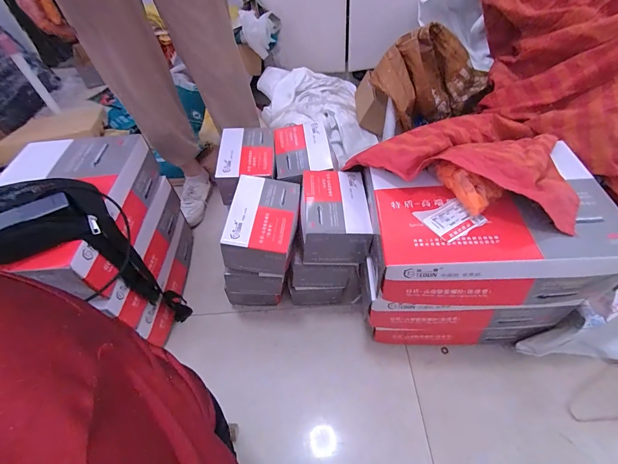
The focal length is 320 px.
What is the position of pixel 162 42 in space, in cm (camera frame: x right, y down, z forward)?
(-56.0, -72.4, 123.1)

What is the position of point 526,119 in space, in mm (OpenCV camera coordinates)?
(473, -244, 700)

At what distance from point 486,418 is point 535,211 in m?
0.47

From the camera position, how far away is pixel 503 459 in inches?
25.44

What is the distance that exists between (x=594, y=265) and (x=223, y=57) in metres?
0.87

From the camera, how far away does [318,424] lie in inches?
28.39

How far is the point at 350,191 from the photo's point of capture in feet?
2.23

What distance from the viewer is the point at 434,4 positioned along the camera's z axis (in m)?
1.16

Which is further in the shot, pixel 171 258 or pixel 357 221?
pixel 171 258

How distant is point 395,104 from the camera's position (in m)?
0.79

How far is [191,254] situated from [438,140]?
76.1 centimetres

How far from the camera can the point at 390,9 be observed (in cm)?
177.8

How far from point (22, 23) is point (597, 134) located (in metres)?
2.07

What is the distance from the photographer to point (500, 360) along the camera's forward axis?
747 millimetres

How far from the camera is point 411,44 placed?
2.471ft

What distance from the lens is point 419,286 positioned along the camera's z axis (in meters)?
0.54

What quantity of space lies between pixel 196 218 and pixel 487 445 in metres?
0.97

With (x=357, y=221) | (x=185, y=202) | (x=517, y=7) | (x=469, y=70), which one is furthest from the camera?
(x=185, y=202)

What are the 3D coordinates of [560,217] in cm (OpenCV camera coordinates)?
(39.5, -2.2, 50.5)

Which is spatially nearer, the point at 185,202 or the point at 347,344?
the point at 347,344

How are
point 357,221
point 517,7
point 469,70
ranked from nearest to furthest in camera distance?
point 357,221, point 517,7, point 469,70

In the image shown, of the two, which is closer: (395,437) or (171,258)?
(395,437)

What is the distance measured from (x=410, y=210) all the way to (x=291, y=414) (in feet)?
1.75
